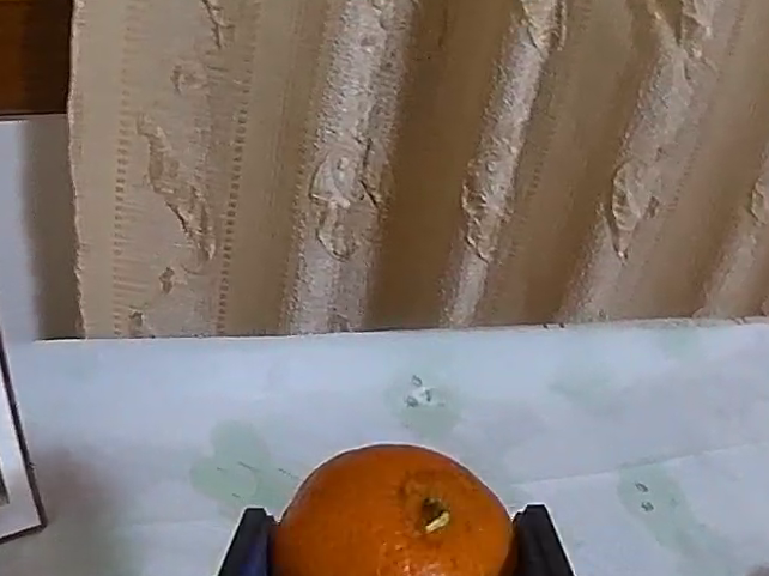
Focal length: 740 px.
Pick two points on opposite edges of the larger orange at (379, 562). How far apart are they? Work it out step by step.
Real size ≈ 3.6 cm
Opposite edges: (274, 555), (512, 571)
Size in pixels = √((512 − 274)² + (571 − 555)²) = 239 px
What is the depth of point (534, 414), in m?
0.439
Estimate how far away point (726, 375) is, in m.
0.516
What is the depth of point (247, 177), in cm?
58.1
